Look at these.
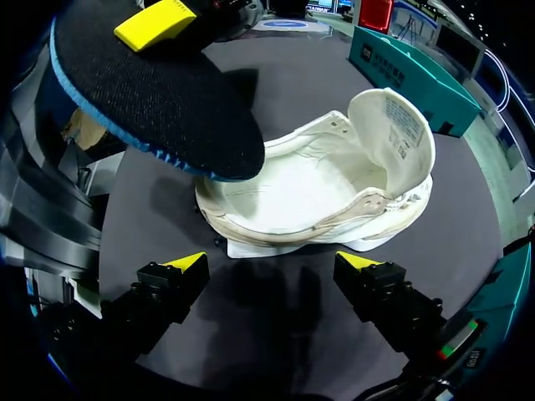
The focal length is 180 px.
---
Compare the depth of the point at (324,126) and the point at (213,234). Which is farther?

The point at (213,234)

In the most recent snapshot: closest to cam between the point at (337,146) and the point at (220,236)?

The point at (337,146)

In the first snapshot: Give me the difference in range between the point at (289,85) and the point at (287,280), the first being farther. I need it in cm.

16.4 cm

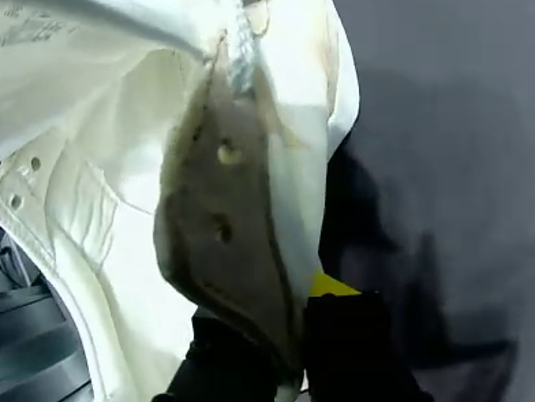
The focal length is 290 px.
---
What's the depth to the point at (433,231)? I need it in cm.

18.0 cm

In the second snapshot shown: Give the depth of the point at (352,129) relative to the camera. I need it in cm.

18.8 cm

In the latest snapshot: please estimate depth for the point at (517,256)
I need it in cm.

16.1 cm

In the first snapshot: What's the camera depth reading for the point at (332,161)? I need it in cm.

18.1 cm

